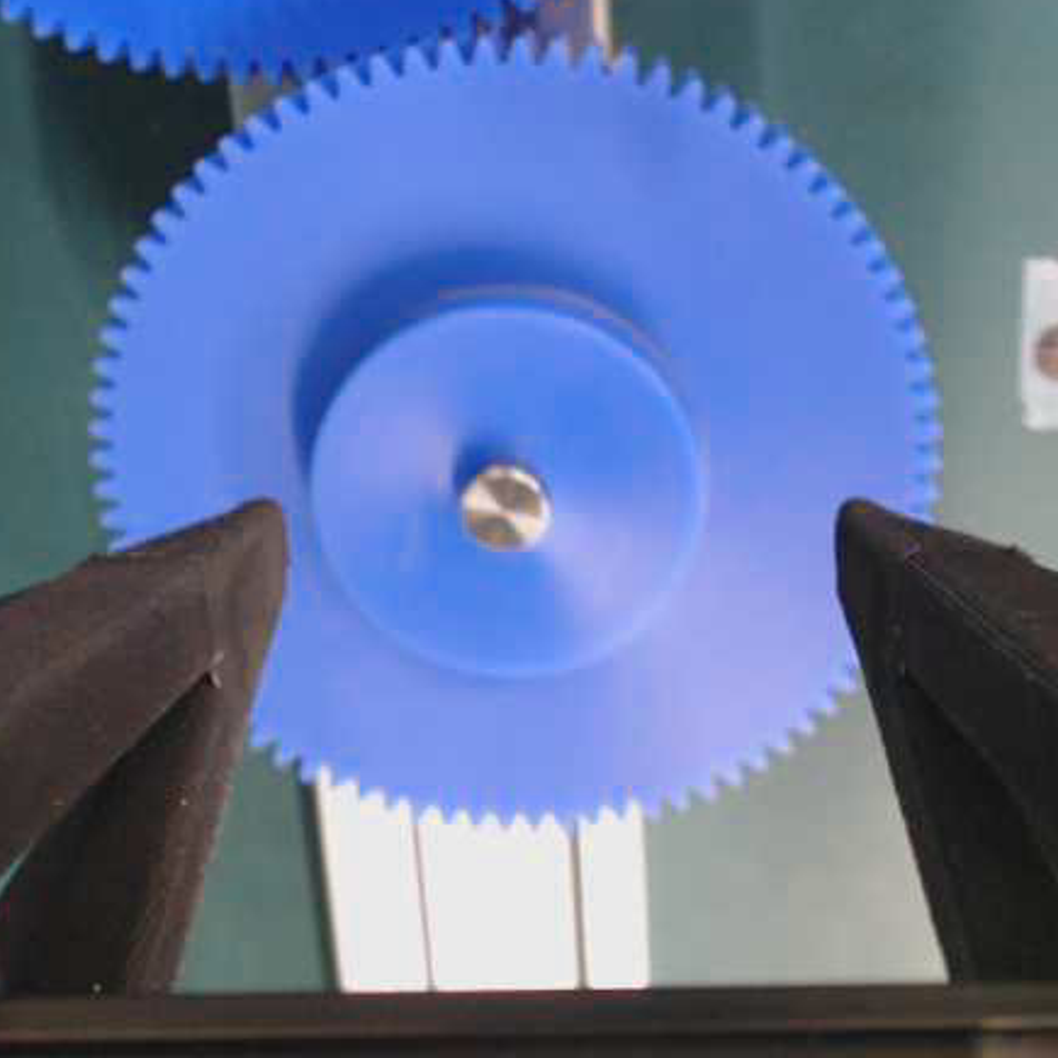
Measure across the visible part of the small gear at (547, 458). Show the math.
Real size ≈ 12.3 cm
Opposite edges: (292, 95), (763, 766)
Size in the image = sqrt((763 - 292)^2 + (766 - 95)^2) = 820 px
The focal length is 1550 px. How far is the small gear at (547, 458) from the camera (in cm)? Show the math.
Depth = focal length * real size / size in the image = 1550 * 12.3 / 820 = 23.2 cm
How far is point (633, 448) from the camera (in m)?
0.217
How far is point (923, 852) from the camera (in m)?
0.137
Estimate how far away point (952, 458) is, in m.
0.303
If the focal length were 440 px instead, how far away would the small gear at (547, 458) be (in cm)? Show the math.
Depth = focal length * real size / size in the image = 440 * 12.3 / 820 = 6.6 cm
